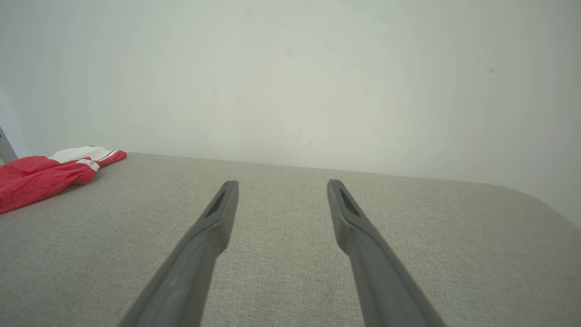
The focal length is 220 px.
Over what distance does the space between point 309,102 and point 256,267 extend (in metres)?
0.426

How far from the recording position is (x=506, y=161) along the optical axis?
520mm

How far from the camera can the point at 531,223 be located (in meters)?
0.309

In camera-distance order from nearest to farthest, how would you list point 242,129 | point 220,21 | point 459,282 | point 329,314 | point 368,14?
point 329,314 → point 459,282 → point 368,14 → point 220,21 → point 242,129

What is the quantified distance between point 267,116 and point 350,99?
215 millimetres

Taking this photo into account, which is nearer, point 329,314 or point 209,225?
point 209,225

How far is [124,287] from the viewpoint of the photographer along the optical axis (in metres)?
0.214

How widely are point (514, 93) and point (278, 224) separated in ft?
1.885

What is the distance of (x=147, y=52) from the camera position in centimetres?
58.6

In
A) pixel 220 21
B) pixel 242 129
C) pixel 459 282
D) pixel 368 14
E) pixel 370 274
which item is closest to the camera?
pixel 370 274

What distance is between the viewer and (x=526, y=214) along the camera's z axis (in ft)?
1.081

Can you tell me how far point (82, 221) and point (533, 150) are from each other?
88.5 cm

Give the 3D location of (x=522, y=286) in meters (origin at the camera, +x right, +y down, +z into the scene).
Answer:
(0.237, 0.127, 0.212)

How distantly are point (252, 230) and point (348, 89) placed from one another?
0.404 meters

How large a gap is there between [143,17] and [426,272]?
0.781 meters

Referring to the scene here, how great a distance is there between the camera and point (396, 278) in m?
0.061

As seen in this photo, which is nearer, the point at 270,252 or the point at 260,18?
the point at 270,252

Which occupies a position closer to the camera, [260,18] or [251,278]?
[251,278]

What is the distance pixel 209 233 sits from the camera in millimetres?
77

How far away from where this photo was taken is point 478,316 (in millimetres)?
187

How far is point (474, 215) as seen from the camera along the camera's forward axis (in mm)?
320

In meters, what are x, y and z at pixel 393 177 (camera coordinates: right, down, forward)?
(0.204, 0.031, 0.438)

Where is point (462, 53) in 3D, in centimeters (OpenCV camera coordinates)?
(36.0, -22.7, 45.1)
